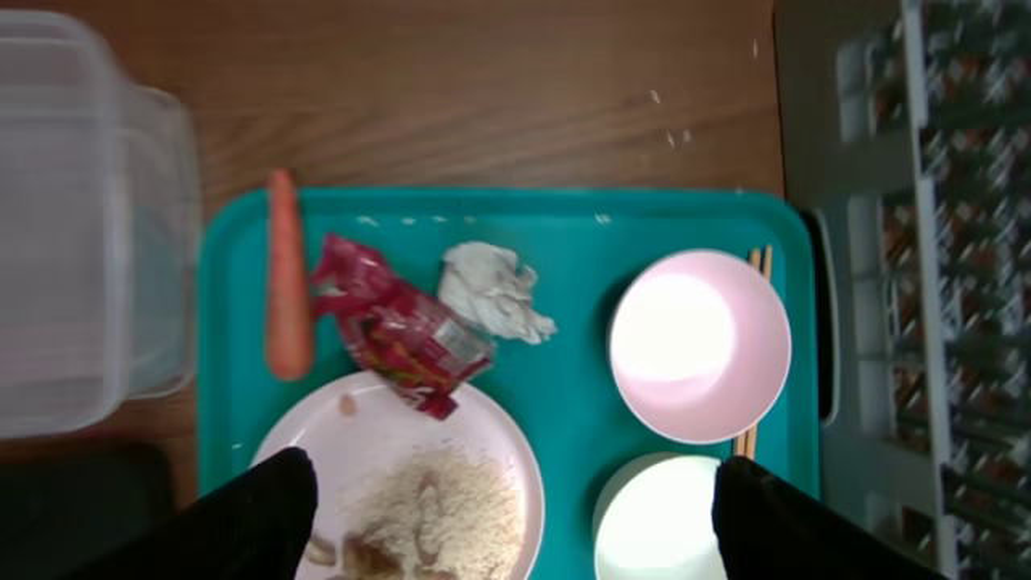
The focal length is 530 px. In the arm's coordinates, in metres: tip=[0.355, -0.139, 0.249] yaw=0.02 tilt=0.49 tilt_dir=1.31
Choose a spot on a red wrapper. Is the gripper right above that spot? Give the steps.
Red wrapper: pixel (409, 340)
Spot straight below the gripper: (459, 351)
Error right in the picture ~ -0.030 m
Error up in the picture ~ 0.006 m
Picture right, in the arm's axes = (cos(yaw), sin(yaw)) = (cos(0.02), sin(0.02)) = (1.000, 0.020)
Picture up, in the arm's axes = (-sin(yaw), cos(yaw)) = (-0.020, 1.000)
Move = error right * picture right + error up * picture up = -0.030 * (1.000, 0.020) + 0.006 * (-0.020, 1.000) = (-0.030, 0.005) m
Goal = tip + move = (0.355, -0.139) + (-0.030, 0.005) = (0.325, -0.134) m
Distance to move = sqrt((-0.030)**2 + 0.005**2) = 0.030 m
Lined up (within 0.02 m)? 0.030 >= 0.02, so no
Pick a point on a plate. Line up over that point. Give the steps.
Plate: pixel (360, 443)
Spot straight below the gripper: (459, 351)
Error right in the picture ~ -0.062 m
Error up in the picture ~ -0.063 m
Picture right, in the arm's axes = (cos(yaw), sin(yaw)) = (cos(0.02), sin(0.02)) = (1.000, 0.020)
Picture up, in the arm's axes = (-sin(yaw), cos(yaw)) = (-0.020, 1.000)
Move = error right * picture right + error up * picture up = -0.062 * (1.000, 0.020) + (-0.063) * (-0.020, 1.000) = (-0.061, -0.064) m
Goal = tip + move = (0.355, -0.139) + (-0.061, -0.064) = (0.294, -0.203) m
Distance to move = sqrt((-0.061)**2 + (-0.064)**2) = 0.088 m
Lined up already (within 0.02 m)? 0.088 >= 0.02, so no
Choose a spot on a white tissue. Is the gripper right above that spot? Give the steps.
White tissue: pixel (485, 282)
Spot straight below the gripper: (459, 351)
Error right in the picture ~ 0.015 m
Error up in the picture ~ 0.042 m
Picture right, in the arm's axes = (cos(yaw), sin(yaw)) = (cos(0.02), sin(0.02)) = (1.000, 0.020)
Picture up, in the arm's axes = (-sin(yaw), cos(yaw)) = (-0.020, 1.000)
Move = error right * picture right + error up * picture up = 0.015 * (1.000, 0.020) + 0.042 * (-0.020, 1.000) = (0.014, 0.042) m
Goal = tip + move = (0.355, -0.139) + (0.014, 0.042) = (0.369, -0.097) m
Distance to move = sqrt(0.014**2 + 0.042**2) = 0.044 m
Lined up (within 0.02 m)? 0.044 >= 0.02, so no
